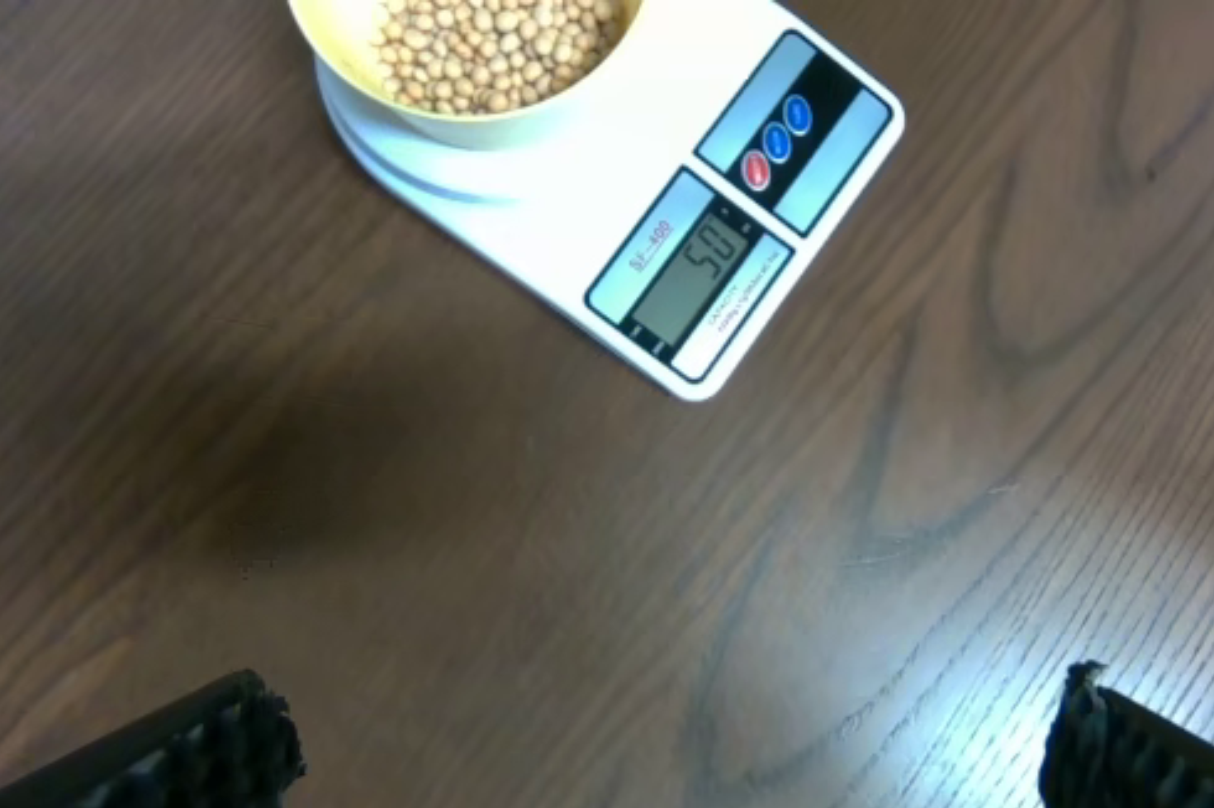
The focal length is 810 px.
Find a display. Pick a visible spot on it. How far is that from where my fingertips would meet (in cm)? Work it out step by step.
Where the fingertips would meet: at (667, 731), depth ≈ 9.5 cm
Display: at (714, 246), depth ≈ 31.2 cm
Ahead = object depth - fingertip depth = 31.2 - 9.5 = 21.7 cm
Right of the fingertips ≈ 1.6 cm
Down from the fingertips ≈ -11.1 cm
Total distance = √(ahead² + right² + down²) = √(21.7² + 1.6² + (-11.1)²) = 24.4 cm
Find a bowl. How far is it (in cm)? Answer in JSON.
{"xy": [538, 122], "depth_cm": 26.3}
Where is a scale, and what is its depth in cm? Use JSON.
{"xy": [660, 214], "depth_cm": 31.0}
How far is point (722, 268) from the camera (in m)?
0.313
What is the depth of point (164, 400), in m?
0.316
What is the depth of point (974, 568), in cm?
31.9
